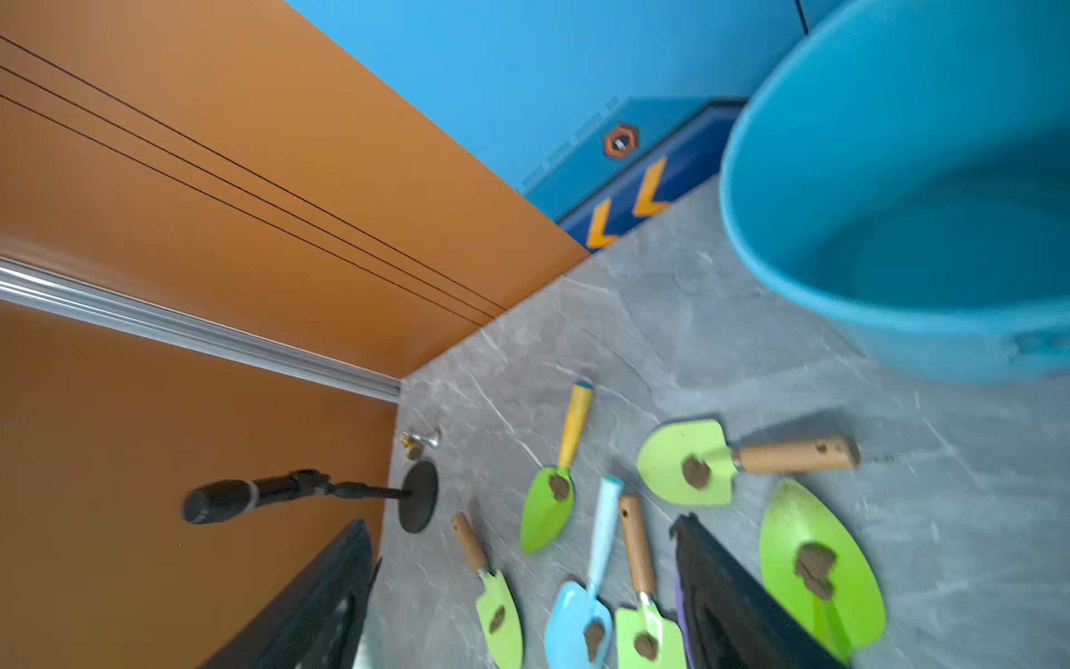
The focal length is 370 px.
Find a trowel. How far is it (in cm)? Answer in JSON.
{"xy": [551, 495], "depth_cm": 48.2}
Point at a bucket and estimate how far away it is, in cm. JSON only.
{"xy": [897, 168], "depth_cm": 29.9}
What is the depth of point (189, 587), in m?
0.589
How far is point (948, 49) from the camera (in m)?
0.235
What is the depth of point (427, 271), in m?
0.623
